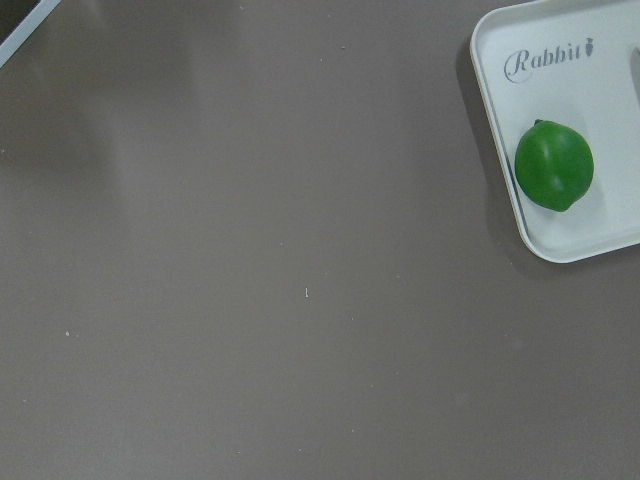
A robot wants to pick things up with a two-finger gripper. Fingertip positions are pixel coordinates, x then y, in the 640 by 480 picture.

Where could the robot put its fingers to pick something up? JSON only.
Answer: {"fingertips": [[520, 117], [564, 218]]}

